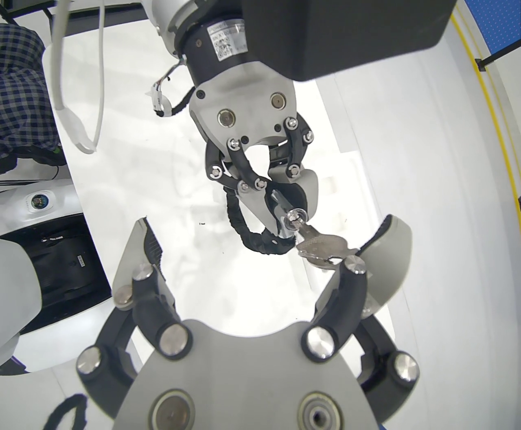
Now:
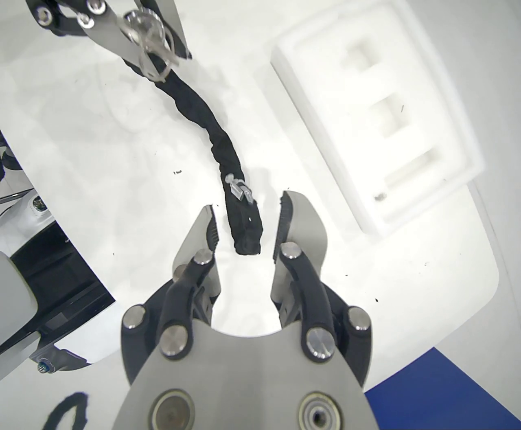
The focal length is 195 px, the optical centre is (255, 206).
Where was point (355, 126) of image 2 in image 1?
[319, 223]
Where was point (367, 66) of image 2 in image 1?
[332, 190]
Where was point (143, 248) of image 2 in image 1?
hidden
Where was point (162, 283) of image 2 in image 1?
hidden
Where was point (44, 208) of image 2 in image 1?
[41, 207]
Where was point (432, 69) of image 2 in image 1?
[367, 200]
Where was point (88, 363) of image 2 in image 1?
[26, 371]
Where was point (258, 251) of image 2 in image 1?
hidden
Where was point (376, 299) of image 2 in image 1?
hidden
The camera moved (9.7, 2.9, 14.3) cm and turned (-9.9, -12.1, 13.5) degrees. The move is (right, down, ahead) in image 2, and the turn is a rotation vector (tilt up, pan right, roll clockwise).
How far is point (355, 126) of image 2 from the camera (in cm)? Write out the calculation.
Match in image 1: (319, 223)
Lens distortion: small
With the camera's turn undone = (319, 223) rotated by (9.9, 12.1, -13.5) degrees = (368, 167)
Shift in y = 167 − 126 = 41 px
Pixels from centre = 167 − 206 = -39 px
Depth = (focal length × move down − pixels from centre × move ahead) ÷ shift = (195 × 2.9 − (-39) × 14.3) ÷ 41 = (565.5 − (-557.7)) ÷ 41 = 1123.2 ÷ 41 = 27.4 cm
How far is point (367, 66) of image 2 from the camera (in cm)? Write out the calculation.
Match in image 1: (332, 190)
Lens distortion: too large to triangulate
Depth ≈ 25.9 cm
